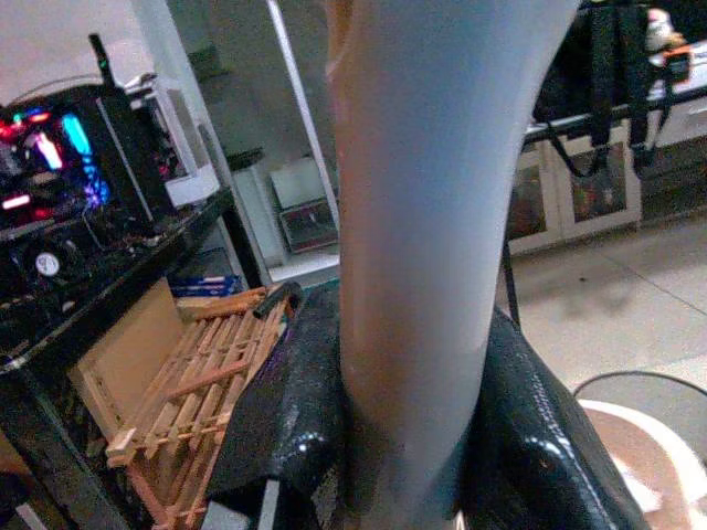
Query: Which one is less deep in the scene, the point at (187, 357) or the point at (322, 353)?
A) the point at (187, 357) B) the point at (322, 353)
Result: B) the point at (322, 353)
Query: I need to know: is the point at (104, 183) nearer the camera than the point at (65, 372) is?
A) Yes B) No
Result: B) No
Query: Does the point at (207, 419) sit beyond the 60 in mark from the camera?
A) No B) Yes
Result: A) No
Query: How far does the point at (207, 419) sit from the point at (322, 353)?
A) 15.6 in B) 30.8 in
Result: B) 30.8 in
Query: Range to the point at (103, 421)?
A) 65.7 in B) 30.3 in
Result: B) 30.3 in
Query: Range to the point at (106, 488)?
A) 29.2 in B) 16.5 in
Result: A) 29.2 in
